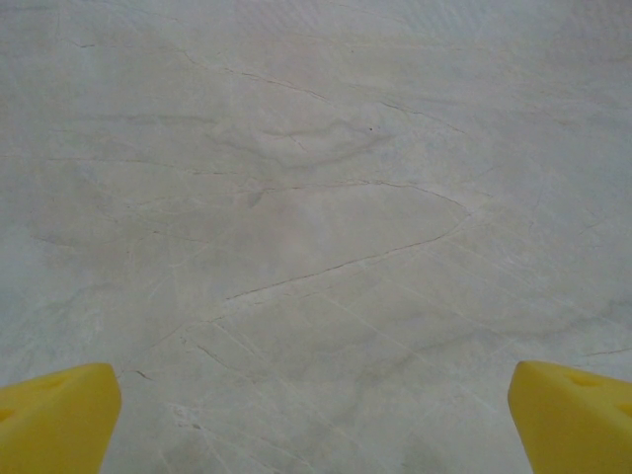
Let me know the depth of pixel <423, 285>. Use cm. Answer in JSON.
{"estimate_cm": 16.1}
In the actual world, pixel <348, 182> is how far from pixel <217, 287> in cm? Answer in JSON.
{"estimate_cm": 8.2}
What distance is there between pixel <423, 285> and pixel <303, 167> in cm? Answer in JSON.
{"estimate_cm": 8.4}
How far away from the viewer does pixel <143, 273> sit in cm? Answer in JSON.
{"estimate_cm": 16.1}
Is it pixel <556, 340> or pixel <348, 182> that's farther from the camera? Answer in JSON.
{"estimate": "pixel <348, 182>"}
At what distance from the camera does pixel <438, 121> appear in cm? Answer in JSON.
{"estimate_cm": 22.2}
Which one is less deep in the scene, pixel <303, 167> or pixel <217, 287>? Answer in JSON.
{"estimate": "pixel <217, 287>"}
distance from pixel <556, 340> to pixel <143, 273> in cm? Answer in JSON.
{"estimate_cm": 16.7}
